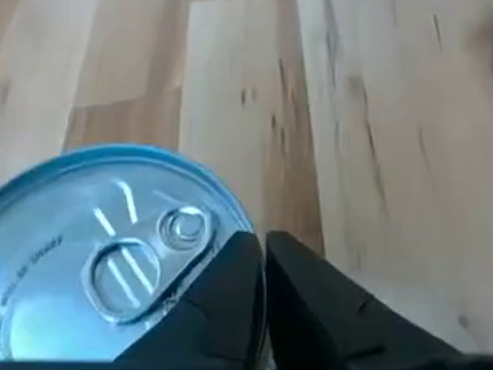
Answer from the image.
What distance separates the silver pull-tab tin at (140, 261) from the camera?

11.9 centimeters.

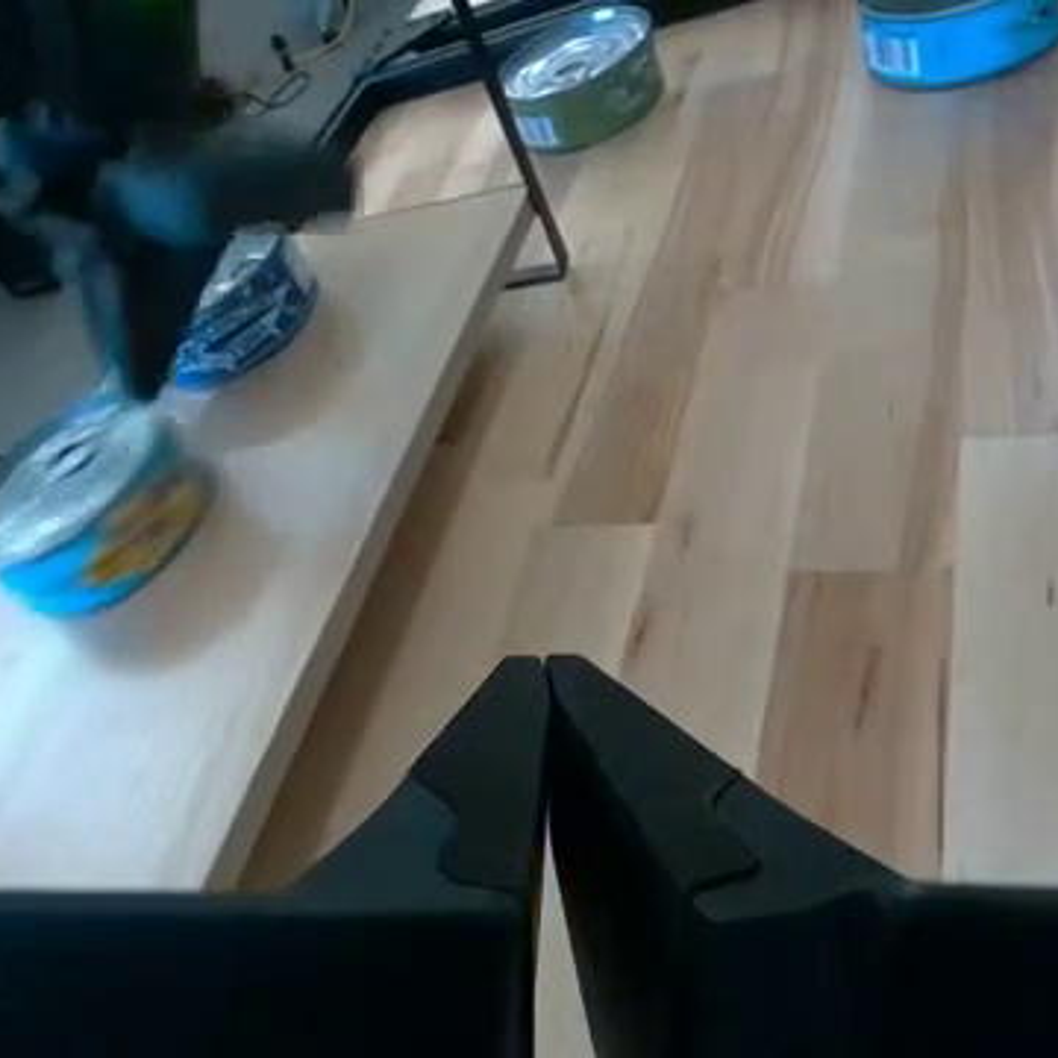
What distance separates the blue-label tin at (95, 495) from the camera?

31.6 centimeters.

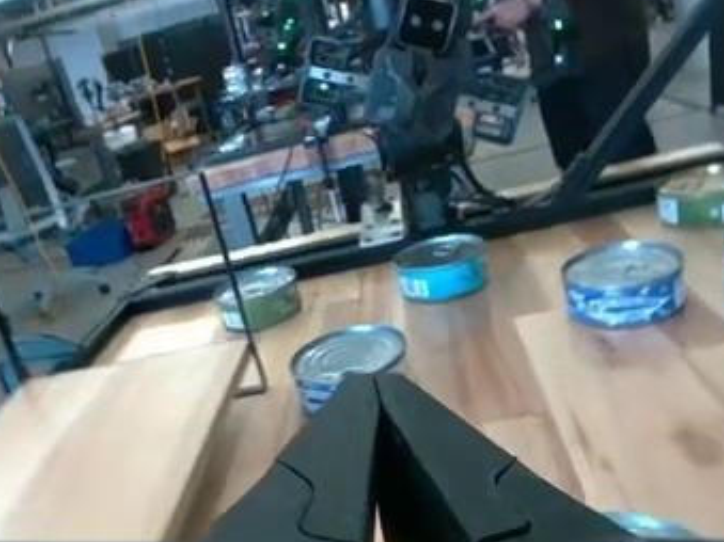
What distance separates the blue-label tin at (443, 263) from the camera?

61.2 centimeters.

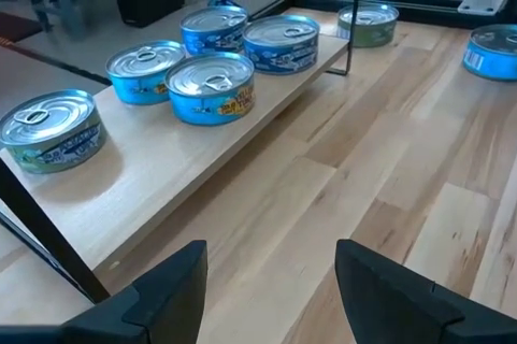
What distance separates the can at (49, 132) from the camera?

28.7 centimeters.

